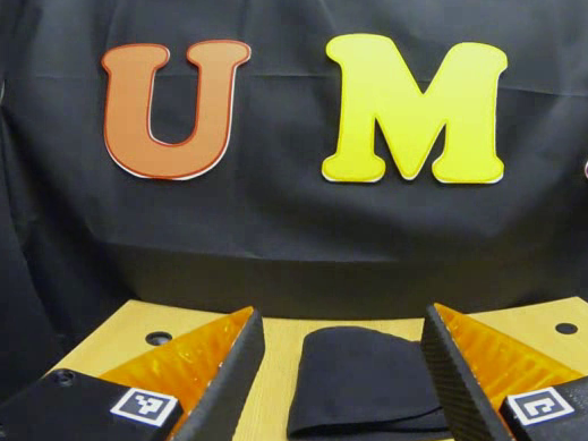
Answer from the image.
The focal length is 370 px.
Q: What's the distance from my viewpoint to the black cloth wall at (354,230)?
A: 58.5 centimeters
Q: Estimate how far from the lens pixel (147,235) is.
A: 62.4 centimeters
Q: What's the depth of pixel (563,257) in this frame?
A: 58.8 centimeters
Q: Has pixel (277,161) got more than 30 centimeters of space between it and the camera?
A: yes
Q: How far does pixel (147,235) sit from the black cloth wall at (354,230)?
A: 36.5 centimeters
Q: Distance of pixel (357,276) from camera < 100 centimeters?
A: yes
